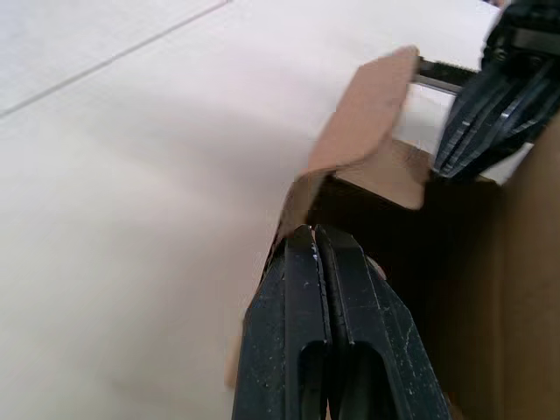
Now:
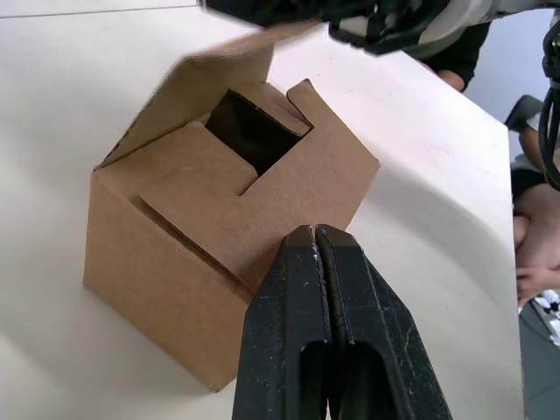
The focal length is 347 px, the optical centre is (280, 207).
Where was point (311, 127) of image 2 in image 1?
moved
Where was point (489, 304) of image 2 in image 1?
out of view
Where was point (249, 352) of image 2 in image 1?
on the gripper
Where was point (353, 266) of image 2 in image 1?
on the gripper
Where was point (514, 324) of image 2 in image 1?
out of view
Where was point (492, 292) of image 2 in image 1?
out of view
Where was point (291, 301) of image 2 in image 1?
on the gripper
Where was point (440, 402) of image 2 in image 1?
on the gripper
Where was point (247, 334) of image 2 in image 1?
on the gripper
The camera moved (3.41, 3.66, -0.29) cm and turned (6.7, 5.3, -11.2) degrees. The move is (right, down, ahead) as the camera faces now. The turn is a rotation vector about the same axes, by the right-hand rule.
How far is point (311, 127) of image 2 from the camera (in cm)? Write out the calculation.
Same point in image 1: it moved, so can't triangulate
Estimated depth ~ 14.4 cm
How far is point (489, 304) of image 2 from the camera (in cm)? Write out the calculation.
Same point in image 1: out of view, so can't triangulate
Estimated depth ~ 26.0 cm
